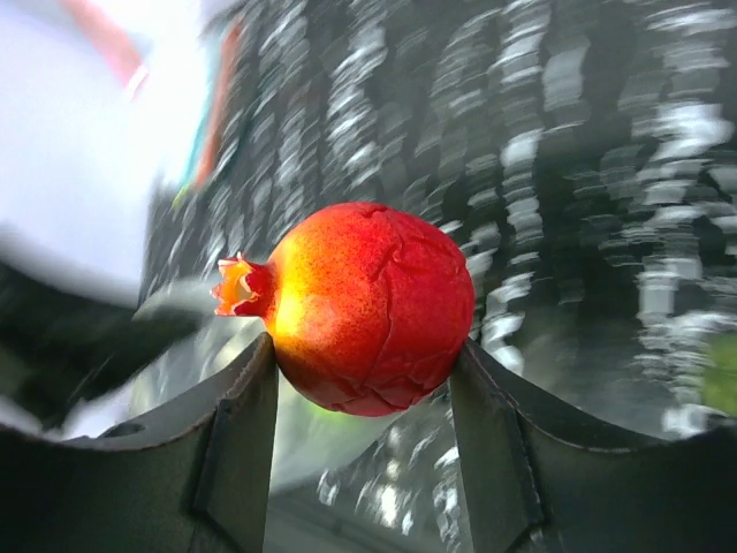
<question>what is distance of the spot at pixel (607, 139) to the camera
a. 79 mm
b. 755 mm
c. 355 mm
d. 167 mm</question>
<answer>c.</answer>
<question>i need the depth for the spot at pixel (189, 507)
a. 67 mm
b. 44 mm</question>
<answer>a.</answer>
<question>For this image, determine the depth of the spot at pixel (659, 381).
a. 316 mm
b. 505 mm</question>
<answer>a.</answer>
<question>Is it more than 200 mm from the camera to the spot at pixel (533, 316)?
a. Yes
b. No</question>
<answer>a.</answer>
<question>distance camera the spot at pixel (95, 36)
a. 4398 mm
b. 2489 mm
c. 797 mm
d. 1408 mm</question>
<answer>c.</answer>
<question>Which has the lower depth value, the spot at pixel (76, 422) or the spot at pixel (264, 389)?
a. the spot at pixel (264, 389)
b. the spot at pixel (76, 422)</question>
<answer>a.</answer>
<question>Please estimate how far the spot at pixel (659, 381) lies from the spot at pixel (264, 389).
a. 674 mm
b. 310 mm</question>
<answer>b.</answer>
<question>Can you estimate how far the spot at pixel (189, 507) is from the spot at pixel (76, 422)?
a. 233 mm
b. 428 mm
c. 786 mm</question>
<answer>a.</answer>
